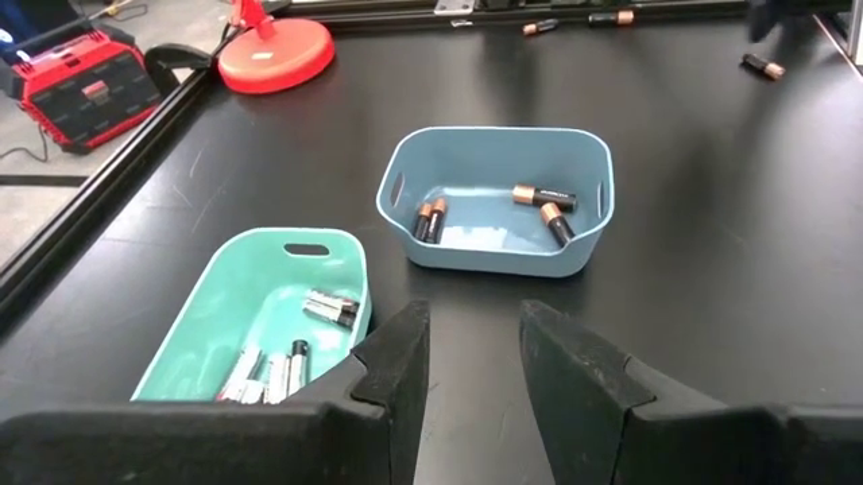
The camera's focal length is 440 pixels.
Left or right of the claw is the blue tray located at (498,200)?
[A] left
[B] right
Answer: [B]
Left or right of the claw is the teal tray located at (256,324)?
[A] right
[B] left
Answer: [B]
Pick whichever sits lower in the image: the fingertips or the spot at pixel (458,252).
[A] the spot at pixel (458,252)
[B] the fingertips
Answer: [B]
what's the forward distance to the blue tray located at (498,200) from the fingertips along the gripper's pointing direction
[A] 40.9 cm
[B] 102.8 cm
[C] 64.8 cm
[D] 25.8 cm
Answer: [D]
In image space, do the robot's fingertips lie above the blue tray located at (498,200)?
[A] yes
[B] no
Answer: [B]
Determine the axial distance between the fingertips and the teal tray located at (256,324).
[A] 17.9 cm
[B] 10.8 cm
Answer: [A]
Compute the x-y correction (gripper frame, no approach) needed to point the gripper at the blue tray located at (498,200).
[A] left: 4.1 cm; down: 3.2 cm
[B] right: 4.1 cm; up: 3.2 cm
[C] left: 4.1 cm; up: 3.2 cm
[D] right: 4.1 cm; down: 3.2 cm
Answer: [D]
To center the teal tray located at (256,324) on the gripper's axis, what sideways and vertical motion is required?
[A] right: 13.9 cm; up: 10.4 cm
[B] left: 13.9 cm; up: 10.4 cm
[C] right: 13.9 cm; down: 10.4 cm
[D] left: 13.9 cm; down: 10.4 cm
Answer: [D]
